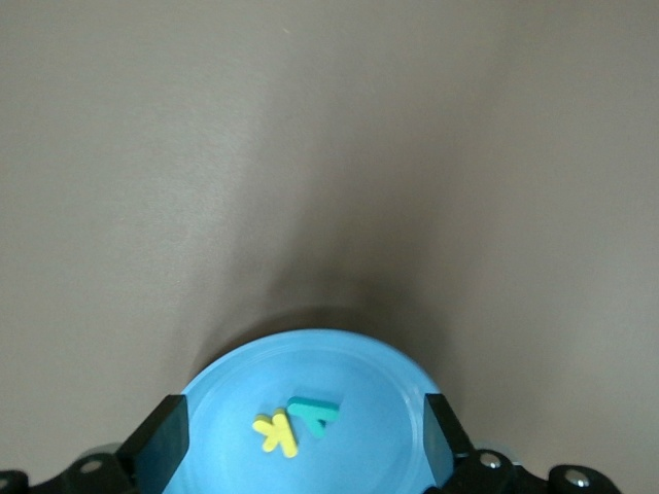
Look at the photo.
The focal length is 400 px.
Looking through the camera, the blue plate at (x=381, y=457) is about 27.9 centimetres away.
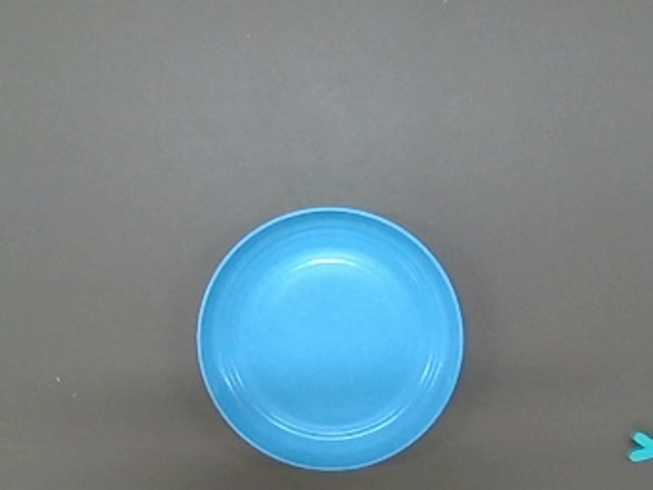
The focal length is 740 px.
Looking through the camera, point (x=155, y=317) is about 57.0 centimetres away.
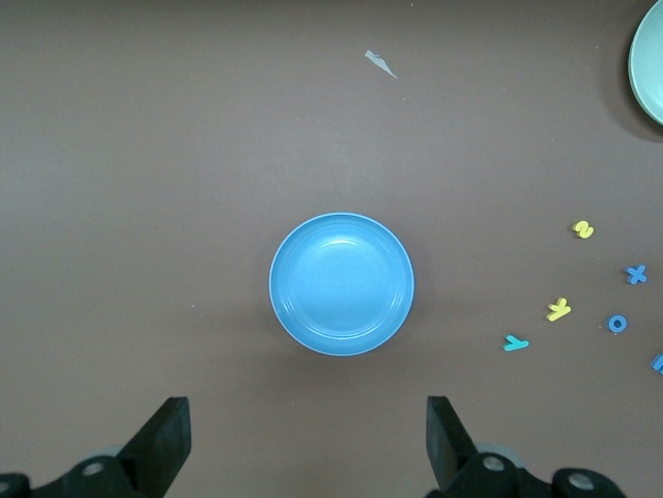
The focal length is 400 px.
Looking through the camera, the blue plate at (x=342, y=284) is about 56.4 centimetres away.
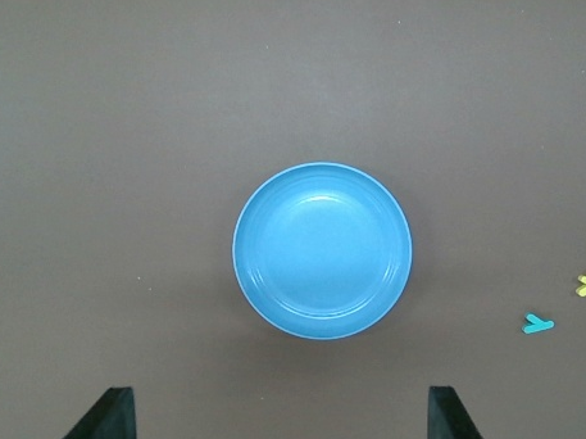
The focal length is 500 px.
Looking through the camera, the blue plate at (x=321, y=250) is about 56.5 centimetres away.
